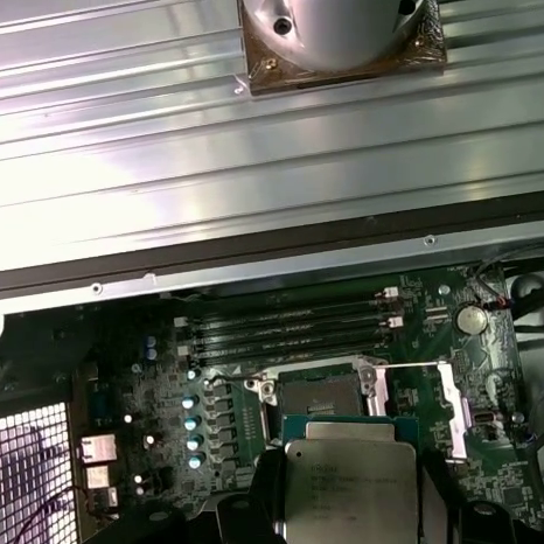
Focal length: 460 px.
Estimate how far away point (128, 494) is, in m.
0.323
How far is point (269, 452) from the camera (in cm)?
15.3
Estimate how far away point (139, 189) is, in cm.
37.3
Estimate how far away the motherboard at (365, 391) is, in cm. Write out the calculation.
Real size ≈ 30.7 cm
Endpoints: (88, 383), (524, 397)
Size in the image = √((524 - 88)² + (397 - 383)²) = 436 px
Distance from the camera = focal length · real size / size in the image = 460 · 30.7 / 436 = 32.4 cm
